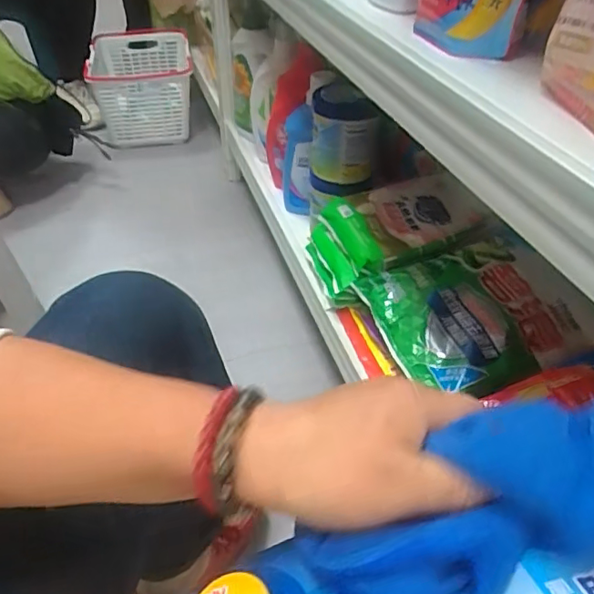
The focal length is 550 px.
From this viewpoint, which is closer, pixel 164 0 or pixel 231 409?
pixel 231 409

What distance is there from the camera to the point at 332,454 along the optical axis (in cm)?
23.3

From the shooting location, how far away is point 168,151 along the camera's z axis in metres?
1.696

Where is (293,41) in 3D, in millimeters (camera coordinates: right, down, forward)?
(-6, -500, 1079)

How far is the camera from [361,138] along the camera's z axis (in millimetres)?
891

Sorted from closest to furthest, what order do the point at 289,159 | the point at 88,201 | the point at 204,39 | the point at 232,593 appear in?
the point at 232,593 → the point at 289,159 → the point at 88,201 → the point at 204,39

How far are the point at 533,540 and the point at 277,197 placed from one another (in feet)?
3.350

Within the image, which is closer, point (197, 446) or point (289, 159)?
point (197, 446)

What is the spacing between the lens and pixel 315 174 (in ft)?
3.084

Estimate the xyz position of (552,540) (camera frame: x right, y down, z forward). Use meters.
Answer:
(0.105, 0.100, 0.226)

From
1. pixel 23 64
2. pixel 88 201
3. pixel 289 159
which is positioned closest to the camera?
pixel 289 159

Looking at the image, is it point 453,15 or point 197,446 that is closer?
point 197,446

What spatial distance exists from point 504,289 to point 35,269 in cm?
116.0

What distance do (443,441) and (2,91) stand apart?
137.6 cm

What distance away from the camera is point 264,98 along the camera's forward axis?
1.185 metres

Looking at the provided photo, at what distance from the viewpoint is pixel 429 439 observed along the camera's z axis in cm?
24.1

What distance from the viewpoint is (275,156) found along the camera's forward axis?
1.164 meters

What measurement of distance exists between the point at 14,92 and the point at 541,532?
141.6cm

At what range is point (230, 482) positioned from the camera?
0.776 feet

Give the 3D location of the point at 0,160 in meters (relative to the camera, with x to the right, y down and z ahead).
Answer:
(-0.712, -0.327, 1.321)

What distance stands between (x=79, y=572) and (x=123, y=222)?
1168 mm

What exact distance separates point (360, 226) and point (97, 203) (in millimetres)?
898

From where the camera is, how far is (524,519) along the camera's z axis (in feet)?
0.750
